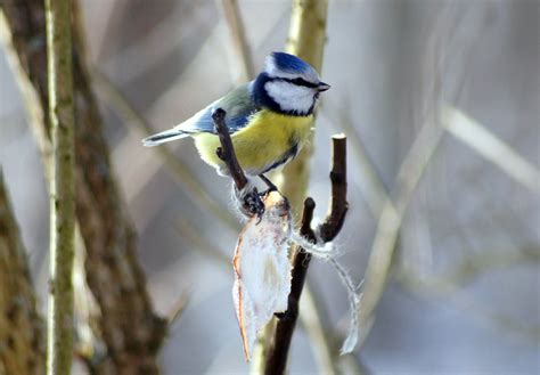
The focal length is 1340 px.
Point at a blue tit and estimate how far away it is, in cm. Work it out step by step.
Position in the image: (259, 116)
Edges: (145, 144), (327, 84)
Size in pixels = √((327 - 145)² + (144 - 84)²) = 192 px
True size ≈ 12.3 cm
Distance = focal length · true size / size in pixels = 1340 · 12.3 / 192 = 85.8 cm
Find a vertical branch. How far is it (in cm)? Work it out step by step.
Position in the image: (294, 300)
Edges: (273, 373), (312, 200)
Size in pixels = √((312 - 273)² + (373 - 200)²) = 177 px
True size ≈ 9.6 cm
Distance = focal length · true size / size in pixels = 1340 · 9.6 / 177 = 72.7 cm
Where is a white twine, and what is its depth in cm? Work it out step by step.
Position in the image: (343, 279)
Edges: (294, 230), (356, 344)
Size in pixels = √((356 - 294)² + (344 - 230)²) = 130 px
True size ≈ 6.8 cm
Distance = focal length · true size / size in pixels = 1340 · 6.8 / 130 = 70.1 cm
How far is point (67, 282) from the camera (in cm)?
76.8
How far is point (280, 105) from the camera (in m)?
0.87
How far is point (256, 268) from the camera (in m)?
0.70
